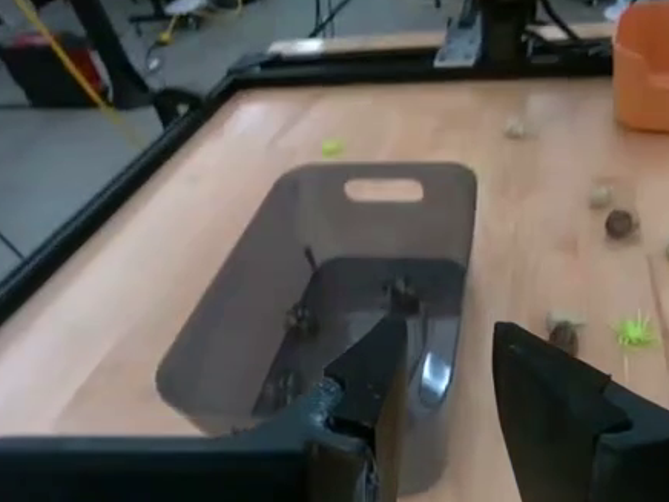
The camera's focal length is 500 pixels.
Between the point at (418, 131) and the point at (631, 264), the more distant from the lens is the point at (418, 131).
For the point at (577, 435) versus the point at (22, 203), closer to the camera is the point at (577, 435).
The point at (657, 97) is at a depth of 16.3 inches.
The estimated depth of the point at (80, 66) from the camera is 135.2 inches.
